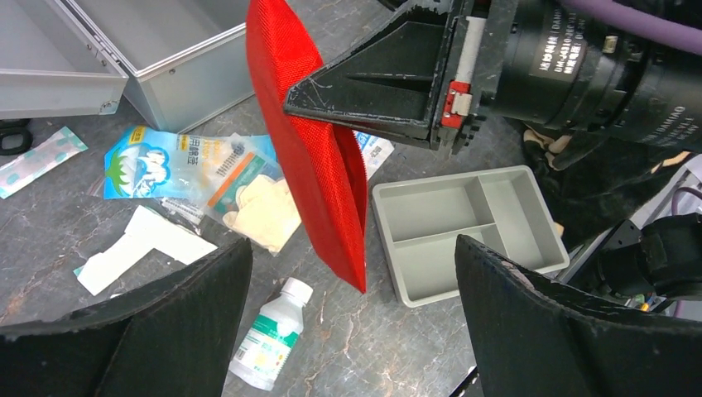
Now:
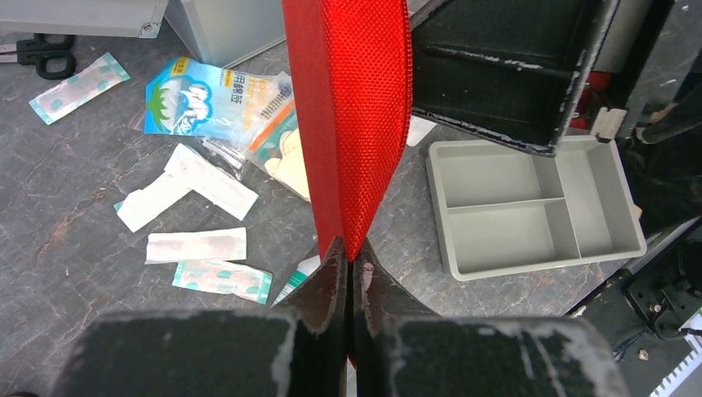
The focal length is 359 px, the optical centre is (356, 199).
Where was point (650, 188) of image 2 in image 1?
[568, 207]
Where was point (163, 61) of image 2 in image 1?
[120, 131]
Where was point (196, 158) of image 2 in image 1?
[156, 218]
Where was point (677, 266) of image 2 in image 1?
[598, 273]
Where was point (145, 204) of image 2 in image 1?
[106, 267]
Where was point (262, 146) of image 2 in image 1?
[219, 202]
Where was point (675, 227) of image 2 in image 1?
[592, 239]
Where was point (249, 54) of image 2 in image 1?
[203, 119]
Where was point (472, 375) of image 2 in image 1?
on the gripper
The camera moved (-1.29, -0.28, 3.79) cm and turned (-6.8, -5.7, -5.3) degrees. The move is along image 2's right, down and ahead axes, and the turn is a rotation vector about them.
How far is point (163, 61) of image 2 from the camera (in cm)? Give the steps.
Same point in image 1: (120, 131)
Lens distortion: small
Corrected for the turn = (120, 131) rotated by (6.8, 5.7, 5.3) degrees = (170, 71)
Shift in y = 71 - 61 = 10 px
Pixels from centre = 71 - 199 = -128 px
Depth = (focal length · move down - pixels from centre · move ahead) / shift = (359 · (-0.28) - (-128) · 3.79) / 10 = (-100.52 - (-485.12)) / 10 = 384.6 / 10 = 38.5 cm
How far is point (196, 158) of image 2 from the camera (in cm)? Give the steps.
Same point in image 1: (156, 218)
Lens distortion: small
Corrected for the turn = (156, 218) rotated by (6.8, 5.7, 5.3) degrees = (201, 159)
Shift in x = 201 - 196 = 5 px, too small to triangulate
Depth by eye ≈ 34.1 cm
